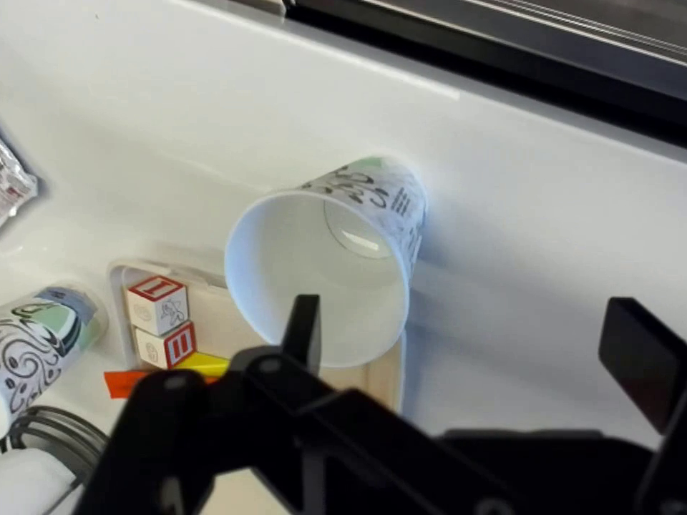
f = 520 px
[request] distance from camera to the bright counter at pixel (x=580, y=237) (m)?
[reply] 0.295 m.
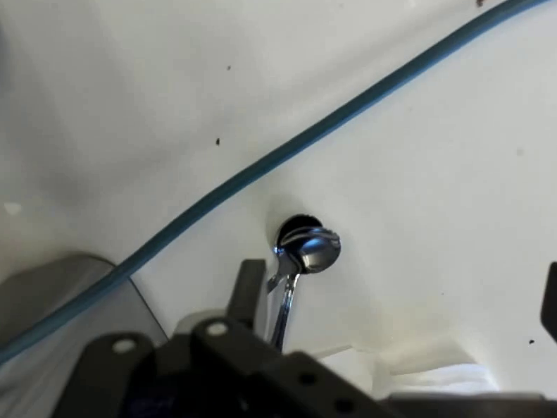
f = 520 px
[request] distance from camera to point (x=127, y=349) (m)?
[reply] 0.106 m.
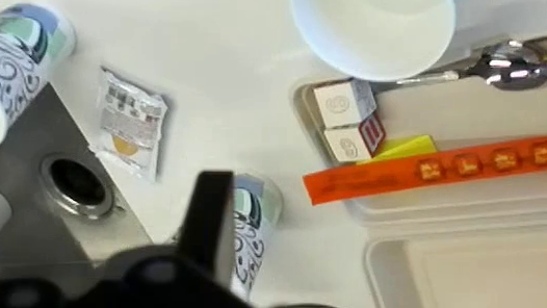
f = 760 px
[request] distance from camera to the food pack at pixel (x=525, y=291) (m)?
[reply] 0.602 m.
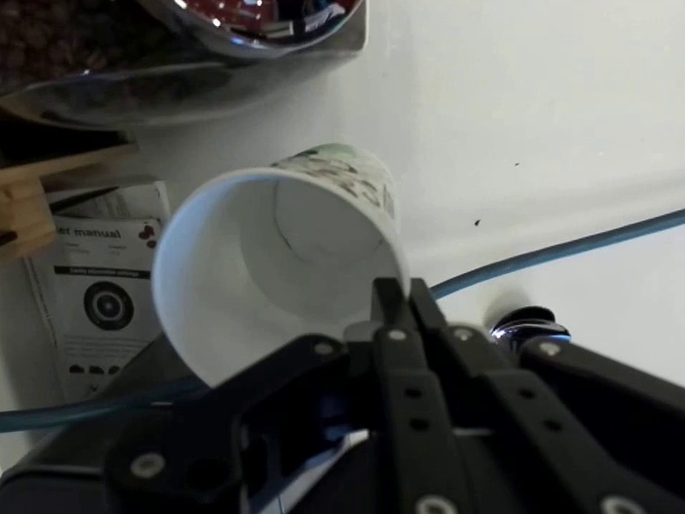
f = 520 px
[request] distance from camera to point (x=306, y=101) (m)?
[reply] 0.358 m.
